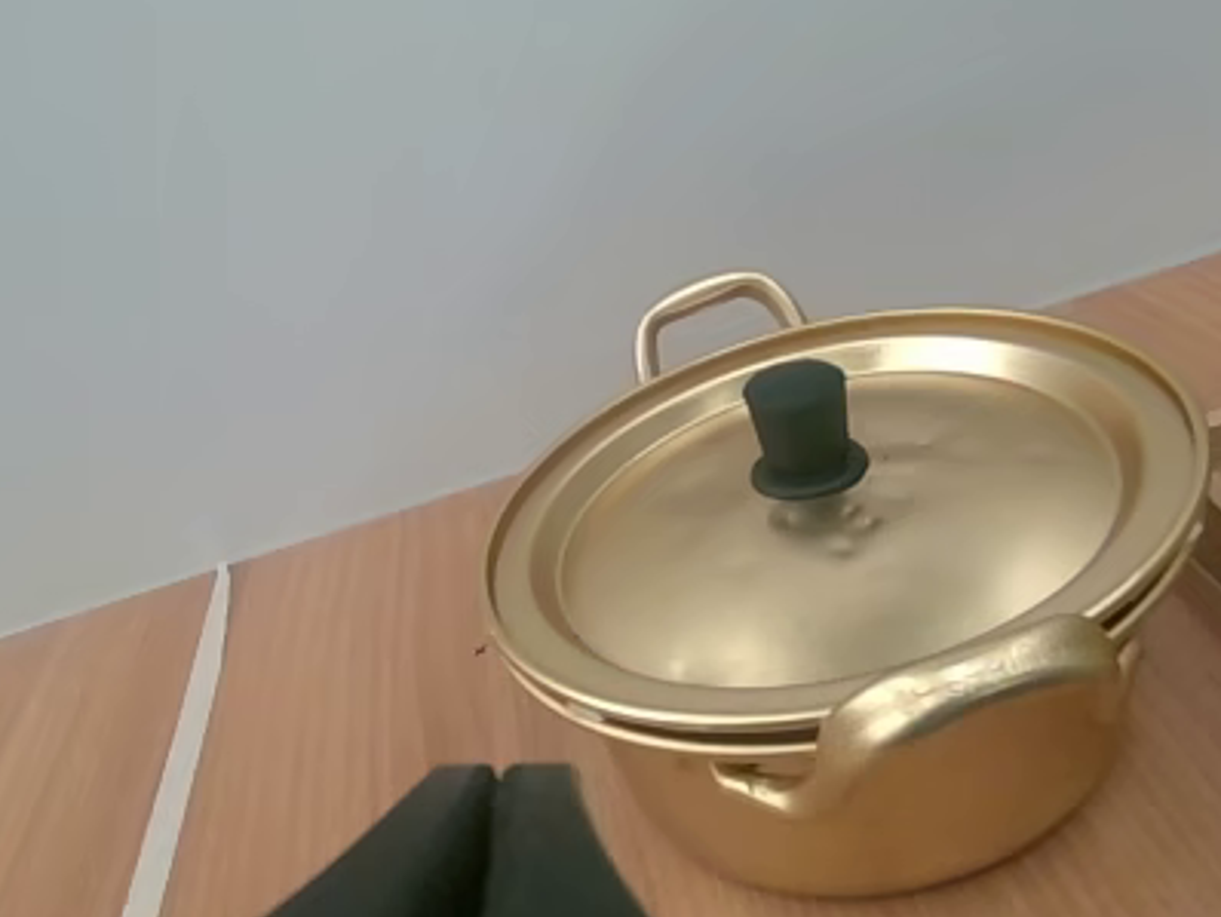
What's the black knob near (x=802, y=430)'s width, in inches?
0.8 inches
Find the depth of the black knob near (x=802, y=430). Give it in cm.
26.7 centimetres
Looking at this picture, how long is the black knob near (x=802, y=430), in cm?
3.2 centimetres
